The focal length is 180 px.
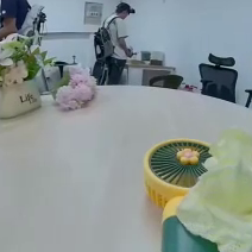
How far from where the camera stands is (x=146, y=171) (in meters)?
0.131

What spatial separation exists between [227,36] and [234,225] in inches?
126.71

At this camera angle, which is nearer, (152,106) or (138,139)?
(138,139)

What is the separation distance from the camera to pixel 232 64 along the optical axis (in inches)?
85.22

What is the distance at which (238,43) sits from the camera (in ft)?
7.871

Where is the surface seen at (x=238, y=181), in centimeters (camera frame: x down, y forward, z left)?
(2.7, 8.1, -5.9)

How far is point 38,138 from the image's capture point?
32.8cm

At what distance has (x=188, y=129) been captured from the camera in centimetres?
33.7

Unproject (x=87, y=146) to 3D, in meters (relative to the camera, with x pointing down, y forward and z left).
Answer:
(0.029, 0.281, 0.058)

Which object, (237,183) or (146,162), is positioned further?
(146,162)

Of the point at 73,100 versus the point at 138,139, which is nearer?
the point at 138,139

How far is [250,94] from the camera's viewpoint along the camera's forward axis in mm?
1907

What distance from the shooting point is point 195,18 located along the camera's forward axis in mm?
3028

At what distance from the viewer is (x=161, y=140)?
0.288 meters

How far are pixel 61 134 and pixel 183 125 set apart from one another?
22.9cm

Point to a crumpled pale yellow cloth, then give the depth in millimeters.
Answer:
(238, 206), 76 millimeters

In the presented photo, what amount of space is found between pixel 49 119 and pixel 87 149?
19.6 cm

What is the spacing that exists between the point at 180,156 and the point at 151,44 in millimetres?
4339
